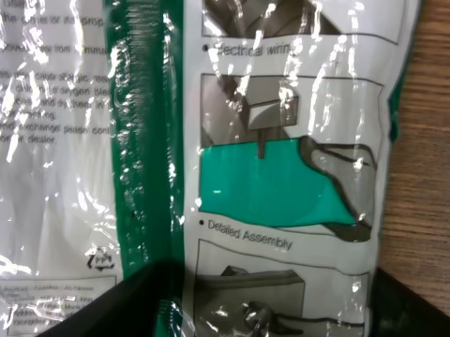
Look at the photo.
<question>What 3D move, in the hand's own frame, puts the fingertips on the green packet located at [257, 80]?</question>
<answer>Left 0.1 centimetres / up 5.9 centimetres / forward 0.6 centimetres.</answer>
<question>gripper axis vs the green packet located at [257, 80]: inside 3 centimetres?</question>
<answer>No.</answer>
